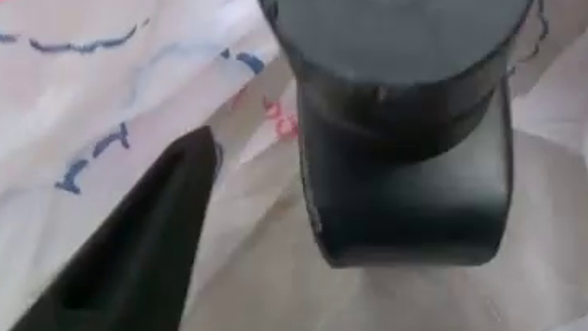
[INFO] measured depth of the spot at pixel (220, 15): 0.153 meters.
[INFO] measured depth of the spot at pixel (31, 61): 0.130 meters.
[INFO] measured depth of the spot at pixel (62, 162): 0.148 meters.
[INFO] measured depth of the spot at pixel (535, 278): 0.156 meters.
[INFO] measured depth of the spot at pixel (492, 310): 0.158 meters.
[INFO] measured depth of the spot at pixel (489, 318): 0.158 meters.
